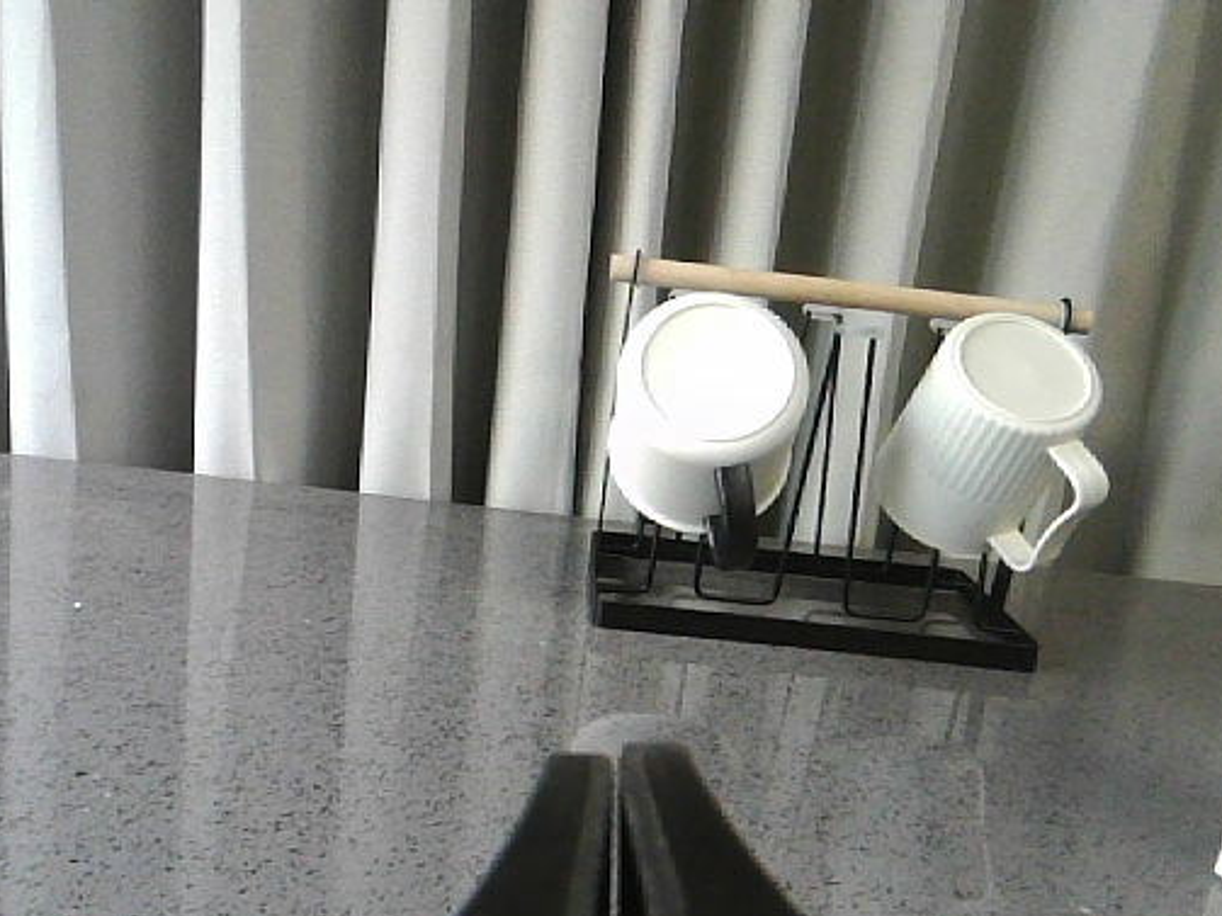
The camera sees the mug rack near (909, 606) at a depth of 66.6 centimeters.
The physical width of the cup near (1006, 399) comes out to 9.9 centimeters.
In this image, the depth of the cup near (1006, 399) is roughly 53.9 centimeters.
